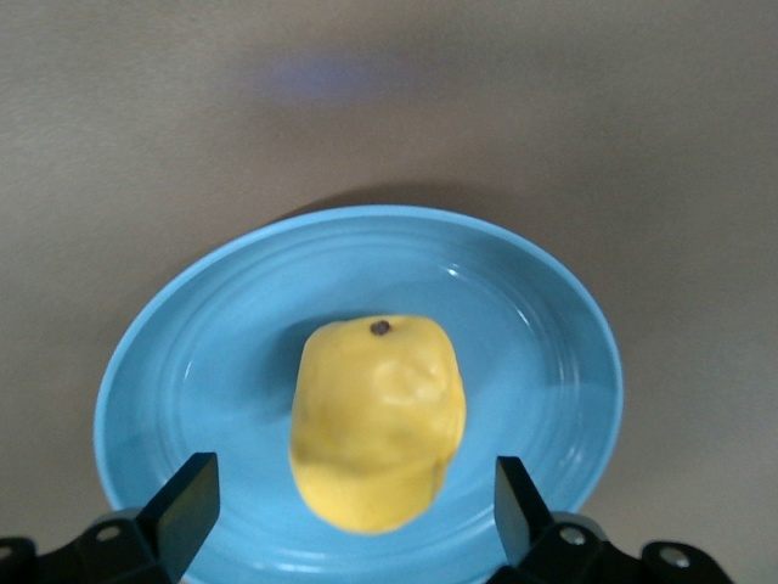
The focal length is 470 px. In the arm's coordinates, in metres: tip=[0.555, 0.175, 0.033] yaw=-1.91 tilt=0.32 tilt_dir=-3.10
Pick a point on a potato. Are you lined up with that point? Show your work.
Potato: pixel (378, 421)
Spot straight below the gripper: (361, 465)
Error right in the image ~ 0.005 m
Error up in the image ~ 0.028 m
Image right, in the arm's axes = (cos(yaw), sin(yaw)) = (cos(-1.91), sin(-1.91)) = (-0.333, -0.943)
Image up, in the arm's axes = (-sin(yaw), cos(yaw)) = (0.943, -0.333)
Move = error right * image right + error up * image up = 0.005 * (-0.333, -0.943) + 0.028 * (0.943, -0.333) = (0.025, -0.014) m
Goal = tip + move = (0.555, 0.175) + (0.025, -0.014) = (0.580, 0.161) m
Length of the move = sqrt(0.025**2 + (-0.014)**2) = 0.029 m
Lined up (within 0.02 m)? 0.029 >= 0.02, so no
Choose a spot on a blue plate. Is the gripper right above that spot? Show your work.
Blue plate: pixel (535, 354)
Spot straight below the gripper: (361, 465)
Error right in the image ~ 0.075 m
Error up in the image ~ 0.019 m
Image right, in the arm's axes = (cos(yaw), sin(yaw)) = (cos(-1.91), sin(-1.91)) = (-0.333, -0.943)
Image up, in the arm's axes = (-sin(yaw), cos(yaw)) = (0.943, -0.333)
Move = error right * image right + error up * image up = 0.075 * (-0.333, -0.943) + 0.019 * (0.943, -0.333) = (-0.007, -0.077) m
Goal = tip + move = (0.555, 0.175) + (-0.007, -0.077) = (0.548, 0.098) m
Length of the move = sqrt((-0.007)**2 + (-0.077)**2) = 0.077 m
Lined up (within 0.02 m)? 0.077 >= 0.02, so no
